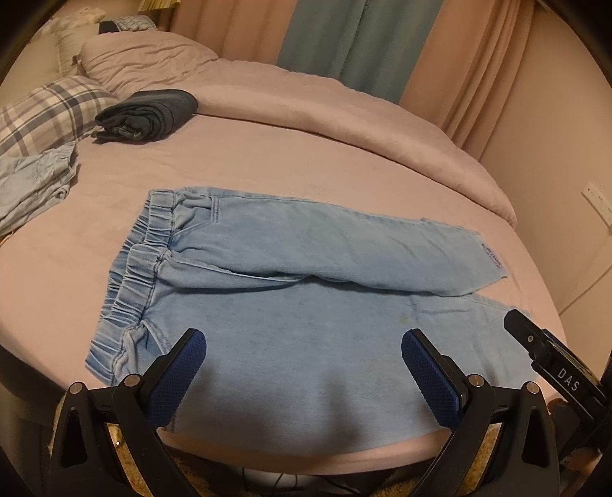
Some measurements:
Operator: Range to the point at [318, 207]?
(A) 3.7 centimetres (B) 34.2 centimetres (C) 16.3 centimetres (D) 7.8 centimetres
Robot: B
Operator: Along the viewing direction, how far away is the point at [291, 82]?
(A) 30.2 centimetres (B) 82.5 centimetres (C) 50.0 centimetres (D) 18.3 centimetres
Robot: B
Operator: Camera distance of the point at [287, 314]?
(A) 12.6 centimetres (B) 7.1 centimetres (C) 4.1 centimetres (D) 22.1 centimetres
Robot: D
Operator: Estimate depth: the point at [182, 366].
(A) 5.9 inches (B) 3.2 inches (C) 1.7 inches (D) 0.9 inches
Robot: B
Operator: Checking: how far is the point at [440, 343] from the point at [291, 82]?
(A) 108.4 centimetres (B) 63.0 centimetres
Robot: A
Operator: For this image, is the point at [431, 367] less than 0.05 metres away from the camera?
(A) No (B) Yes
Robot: A
